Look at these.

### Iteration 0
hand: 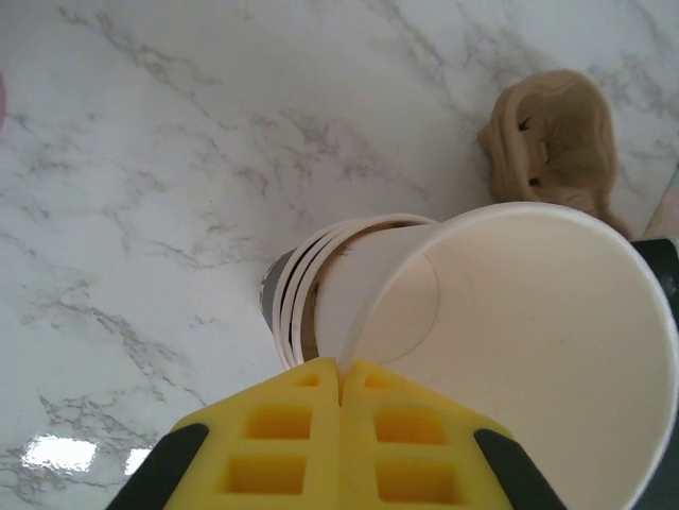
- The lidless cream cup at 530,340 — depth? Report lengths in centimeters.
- Roughly 13.8 cm.
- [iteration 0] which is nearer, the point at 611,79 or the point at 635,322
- The point at 635,322 is in front.
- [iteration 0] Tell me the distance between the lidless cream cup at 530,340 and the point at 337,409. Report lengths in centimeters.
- I'd say 9.5 cm.

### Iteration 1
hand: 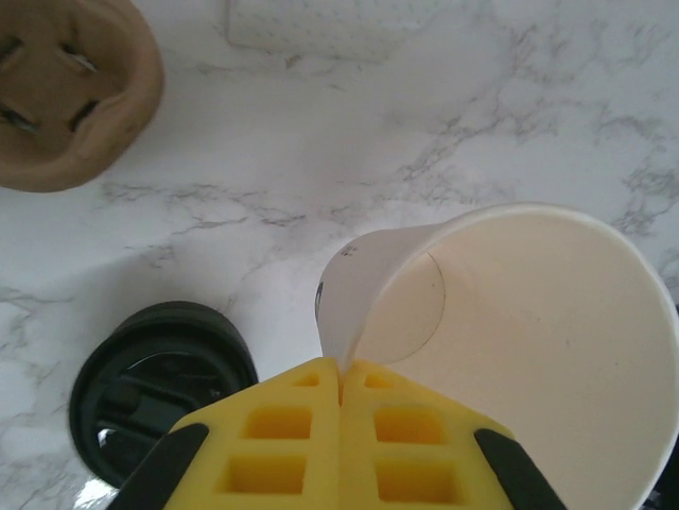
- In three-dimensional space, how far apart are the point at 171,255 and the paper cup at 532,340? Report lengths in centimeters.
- About 21.0 cm apart.
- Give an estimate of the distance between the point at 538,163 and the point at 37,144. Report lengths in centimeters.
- approx 35.6 cm
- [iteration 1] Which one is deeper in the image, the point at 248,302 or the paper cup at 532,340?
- It would be the point at 248,302.
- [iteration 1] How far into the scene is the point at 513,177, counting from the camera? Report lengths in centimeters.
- I'd estimate 34.4 cm.
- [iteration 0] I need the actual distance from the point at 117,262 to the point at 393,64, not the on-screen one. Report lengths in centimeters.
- Approximately 24.6 cm.
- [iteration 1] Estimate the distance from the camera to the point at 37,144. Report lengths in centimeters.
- 21.4 cm.
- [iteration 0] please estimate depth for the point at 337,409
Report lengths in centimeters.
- Close to 6.9 cm.
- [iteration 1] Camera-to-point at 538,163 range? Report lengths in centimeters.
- 35.2 cm or so.
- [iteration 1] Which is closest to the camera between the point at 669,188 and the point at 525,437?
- The nearer one is the point at 525,437.
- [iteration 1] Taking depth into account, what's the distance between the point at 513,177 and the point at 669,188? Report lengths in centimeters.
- They're about 19.2 cm apart.
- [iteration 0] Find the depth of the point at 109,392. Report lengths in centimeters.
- It's 25.3 cm away.
